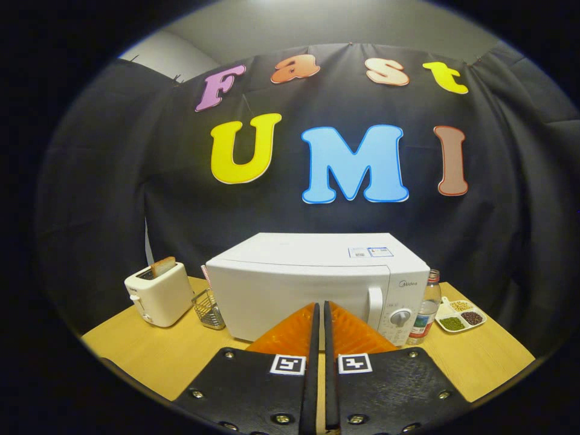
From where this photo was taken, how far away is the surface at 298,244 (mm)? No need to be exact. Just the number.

425

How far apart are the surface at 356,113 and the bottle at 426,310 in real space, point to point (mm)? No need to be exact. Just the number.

688

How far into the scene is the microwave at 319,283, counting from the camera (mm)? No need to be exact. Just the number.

275

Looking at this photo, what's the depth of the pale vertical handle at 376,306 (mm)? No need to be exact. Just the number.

247

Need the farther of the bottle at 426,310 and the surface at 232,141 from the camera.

surface at 232,141

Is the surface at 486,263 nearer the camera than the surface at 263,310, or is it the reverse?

surface at 263,310

